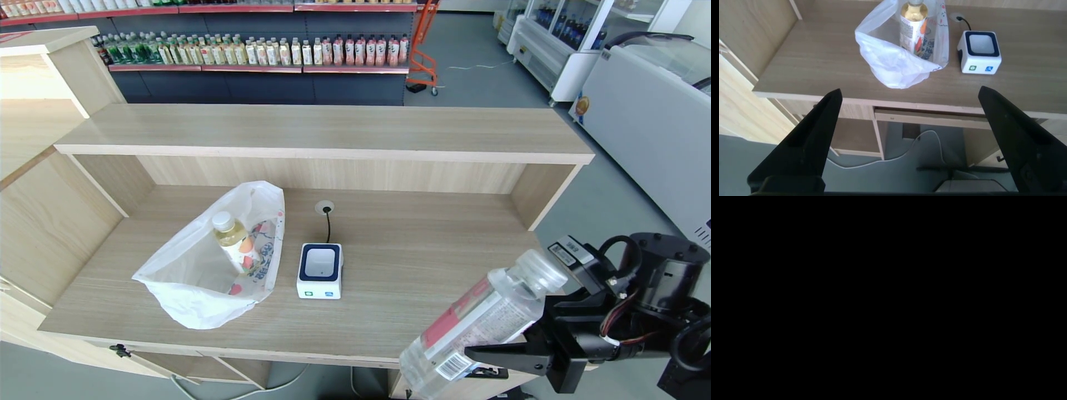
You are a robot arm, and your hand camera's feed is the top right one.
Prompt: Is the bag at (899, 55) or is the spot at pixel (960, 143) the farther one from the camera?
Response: the spot at pixel (960, 143)

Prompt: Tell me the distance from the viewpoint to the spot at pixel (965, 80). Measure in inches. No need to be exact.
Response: around 20 inches

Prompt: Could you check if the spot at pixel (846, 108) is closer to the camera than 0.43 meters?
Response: nope

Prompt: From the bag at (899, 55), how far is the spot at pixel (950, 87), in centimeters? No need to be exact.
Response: around 18 centimeters

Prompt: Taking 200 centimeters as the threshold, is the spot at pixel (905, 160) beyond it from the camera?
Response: nope

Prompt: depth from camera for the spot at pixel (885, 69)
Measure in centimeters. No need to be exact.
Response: around 43 centimeters

